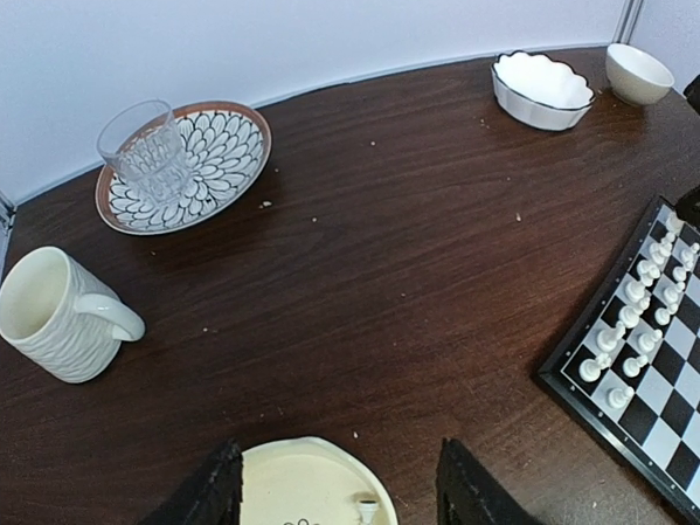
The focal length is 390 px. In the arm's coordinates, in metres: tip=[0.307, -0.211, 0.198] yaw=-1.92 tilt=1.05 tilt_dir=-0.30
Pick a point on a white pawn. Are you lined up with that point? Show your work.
White pawn: pixel (633, 364)
Going straight down, the gripper lands at: (360, 485)
Offset right in the image ≈ 0.222 m
Offset up in the image ≈ 0.064 m
Image right, in the arm's axes = (cos(yaw), sin(yaw)) = (cos(-1.92), sin(-1.92)) = (-0.342, -0.940)
Image up, in the arm's axes = (-sin(yaw), cos(yaw)) = (0.940, -0.342)
Move = offset right × image right + offset up × image up = 0.222 × (-0.342, -0.940) + 0.064 × (0.940, -0.342) = (-0.016, -0.231) m
Target = tip + move = (0.307, -0.211) + (-0.016, -0.231) = (0.291, -0.442) m
Distance to move = √((-0.016)² + (-0.231)²) = 0.232 m
Lined up (within 0.02 m)? 0.232 ≥ 0.02, so no
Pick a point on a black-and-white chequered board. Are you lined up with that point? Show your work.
Black-and-white chequered board: pixel (655, 432)
Going straight down, the gripper lands at: (360, 485)
Offset right in the image ≈ 0.233 m
Offset up in the image ≈ 0.006 m
Image right, in the arm's axes = (cos(yaw), sin(yaw)) = (cos(-1.92), sin(-1.92)) = (-0.342, -0.940)
Image up, in the arm's axes = (-sin(yaw), cos(yaw)) = (0.940, -0.342)
Move = offset right × image right + offset up × image up = 0.233 × (-0.342, -0.940) + 0.006 × (0.940, -0.342) = (-0.074, -0.221) m
Target = tip + move = (0.307, -0.211) + (-0.074, -0.221) = (0.233, -0.432) m
Distance to move = √((-0.074)² + (-0.221)²) = 0.233 m
Lined up (within 0.02 m)? 0.233 ≥ 0.02, so no
